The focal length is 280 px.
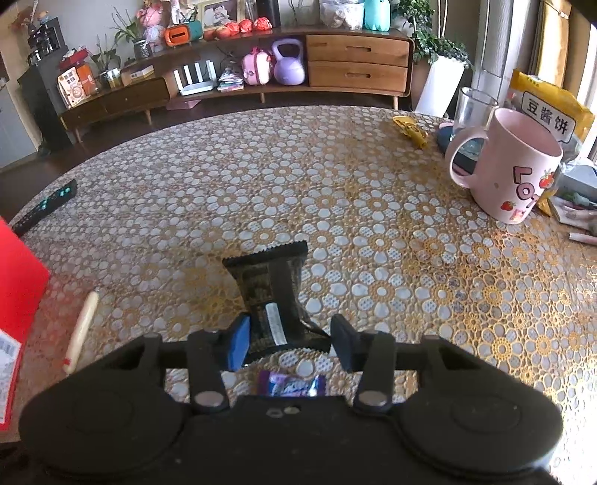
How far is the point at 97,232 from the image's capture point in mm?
264

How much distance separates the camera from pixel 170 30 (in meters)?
1.082

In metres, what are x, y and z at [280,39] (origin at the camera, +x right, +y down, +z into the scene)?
(-0.061, -1.089, 1.101)

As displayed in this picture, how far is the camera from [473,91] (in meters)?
0.244

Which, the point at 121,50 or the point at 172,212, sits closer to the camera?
the point at 172,212

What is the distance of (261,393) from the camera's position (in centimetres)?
15.4

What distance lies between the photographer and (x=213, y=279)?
213mm

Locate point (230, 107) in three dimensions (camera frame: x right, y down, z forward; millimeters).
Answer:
(-386, -904, 1513)

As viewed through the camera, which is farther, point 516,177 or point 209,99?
point 209,99

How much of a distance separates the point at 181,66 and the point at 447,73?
4.922ft

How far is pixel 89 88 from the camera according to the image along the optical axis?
55.78 inches

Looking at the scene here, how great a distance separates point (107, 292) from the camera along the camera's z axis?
0.213 metres

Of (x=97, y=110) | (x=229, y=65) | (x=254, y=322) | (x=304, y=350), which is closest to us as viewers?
(x=254, y=322)

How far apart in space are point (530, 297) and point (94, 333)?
37.7 centimetres

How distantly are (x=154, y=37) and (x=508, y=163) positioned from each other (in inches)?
77.28

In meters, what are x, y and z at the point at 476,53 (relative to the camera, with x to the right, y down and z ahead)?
(0.948, -1.033, 0.906)

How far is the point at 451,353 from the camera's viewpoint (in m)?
0.074

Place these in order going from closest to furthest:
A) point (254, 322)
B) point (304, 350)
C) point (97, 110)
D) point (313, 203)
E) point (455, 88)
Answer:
point (254, 322) < point (304, 350) < point (313, 203) < point (455, 88) < point (97, 110)

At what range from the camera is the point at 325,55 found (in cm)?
108.5

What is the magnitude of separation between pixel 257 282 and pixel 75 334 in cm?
17.9

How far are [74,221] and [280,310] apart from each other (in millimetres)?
327

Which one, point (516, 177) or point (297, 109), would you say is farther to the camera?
point (297, 109)

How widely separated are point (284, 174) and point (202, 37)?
1575 mm
